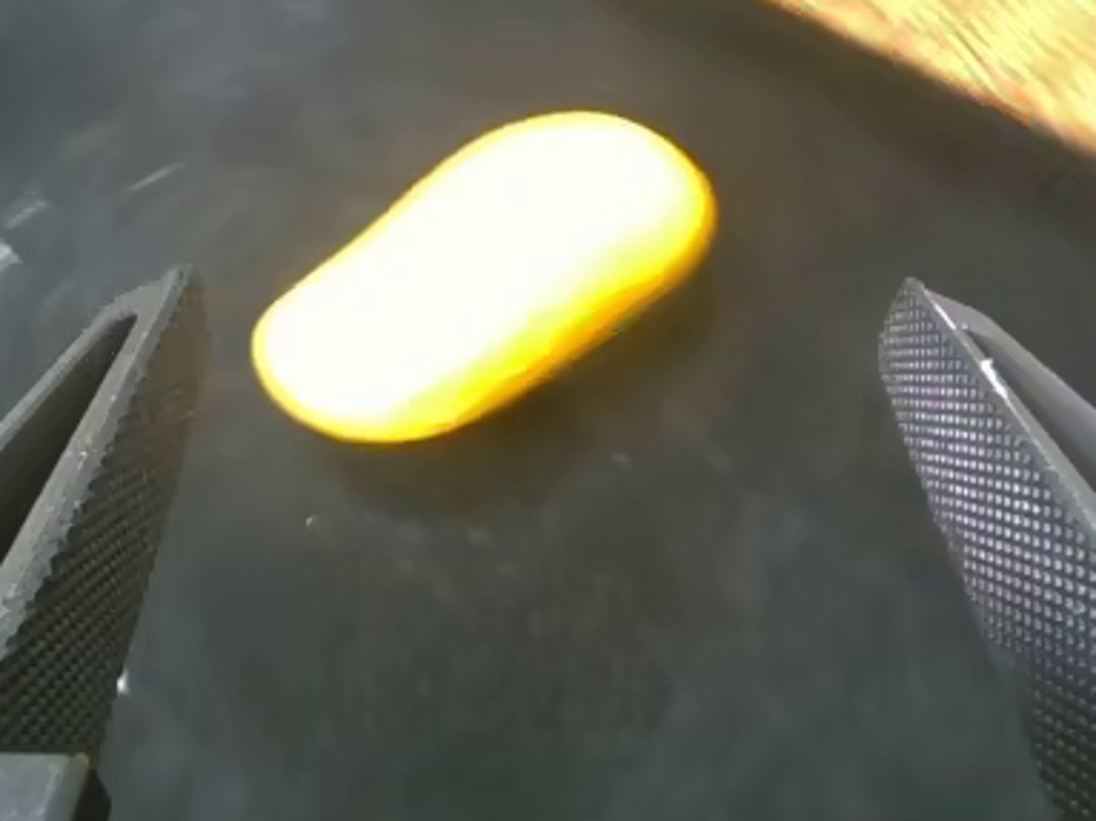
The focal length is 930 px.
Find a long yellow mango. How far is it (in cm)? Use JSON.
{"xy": [487, 273], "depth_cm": 22.6}
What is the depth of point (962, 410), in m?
0.107
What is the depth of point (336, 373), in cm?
23.3
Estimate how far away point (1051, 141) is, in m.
0.255
